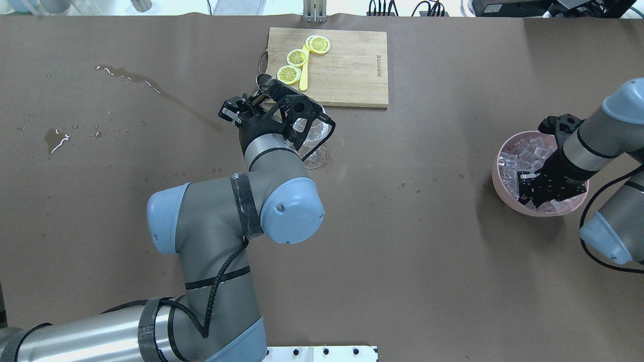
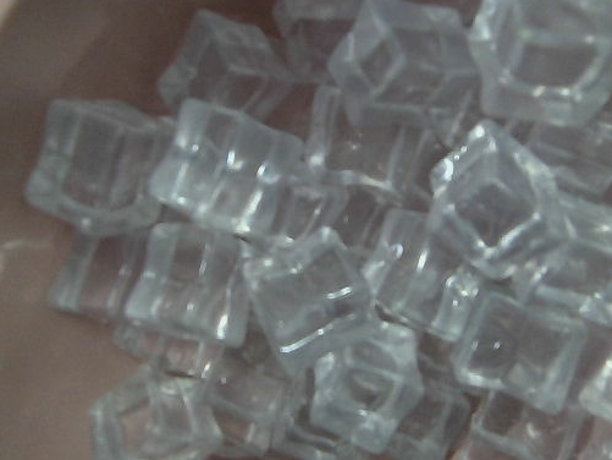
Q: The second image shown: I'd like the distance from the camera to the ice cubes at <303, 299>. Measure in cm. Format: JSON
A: {"result_cm": 13.0}
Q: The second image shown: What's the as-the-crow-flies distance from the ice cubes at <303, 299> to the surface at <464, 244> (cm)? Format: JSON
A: {"result_cm": 3.8}
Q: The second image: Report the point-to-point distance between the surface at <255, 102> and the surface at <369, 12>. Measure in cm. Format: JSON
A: {"result_cm": 3.2}
